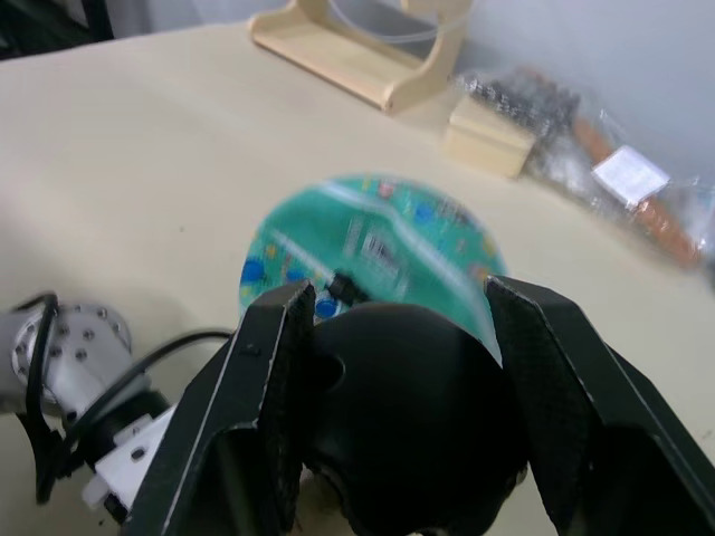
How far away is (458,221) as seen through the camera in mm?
235

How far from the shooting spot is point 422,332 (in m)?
0.080

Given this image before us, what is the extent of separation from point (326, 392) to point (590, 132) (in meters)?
0.578

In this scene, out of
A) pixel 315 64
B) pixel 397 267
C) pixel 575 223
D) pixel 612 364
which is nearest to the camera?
pixel 612 364

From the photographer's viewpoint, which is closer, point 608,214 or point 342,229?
point 342,229

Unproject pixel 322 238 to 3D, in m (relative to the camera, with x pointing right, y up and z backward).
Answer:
(-0.023, 0.017, -0.282)

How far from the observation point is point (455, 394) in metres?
0.073

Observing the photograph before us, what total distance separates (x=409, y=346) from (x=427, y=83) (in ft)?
2.068

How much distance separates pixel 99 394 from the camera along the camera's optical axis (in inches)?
8.84

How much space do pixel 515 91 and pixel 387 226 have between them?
1.381 ft

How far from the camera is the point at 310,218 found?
0.931 feet

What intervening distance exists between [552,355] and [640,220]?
49.9 cm

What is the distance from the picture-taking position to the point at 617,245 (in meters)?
0.472

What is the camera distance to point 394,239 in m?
0.251

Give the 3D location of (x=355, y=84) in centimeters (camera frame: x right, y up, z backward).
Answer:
(-0.4, 25.8, -62.2)

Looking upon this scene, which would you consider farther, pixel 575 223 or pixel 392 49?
pixel 392 49

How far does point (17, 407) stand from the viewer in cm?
22.1

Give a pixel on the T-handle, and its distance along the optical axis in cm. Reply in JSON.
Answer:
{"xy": [409, 412], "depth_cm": 6.9}
